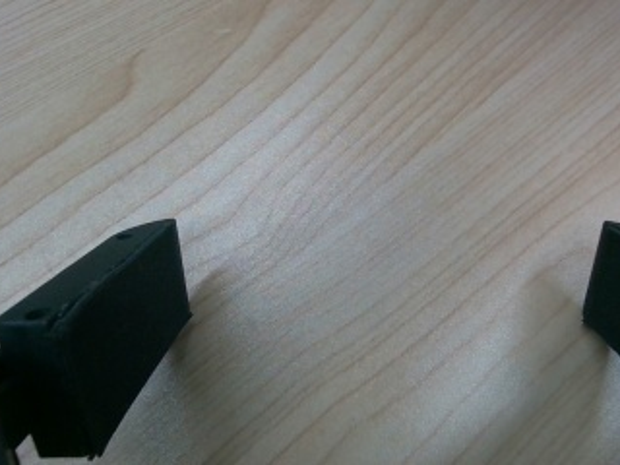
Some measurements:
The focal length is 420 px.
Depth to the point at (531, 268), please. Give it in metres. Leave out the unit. 0.097
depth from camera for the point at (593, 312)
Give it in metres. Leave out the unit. 0.086
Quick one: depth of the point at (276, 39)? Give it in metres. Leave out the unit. 0.135
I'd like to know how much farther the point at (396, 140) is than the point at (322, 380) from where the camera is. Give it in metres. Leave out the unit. 0.024
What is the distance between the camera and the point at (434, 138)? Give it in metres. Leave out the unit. 0.114
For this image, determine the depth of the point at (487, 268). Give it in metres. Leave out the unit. 0.098
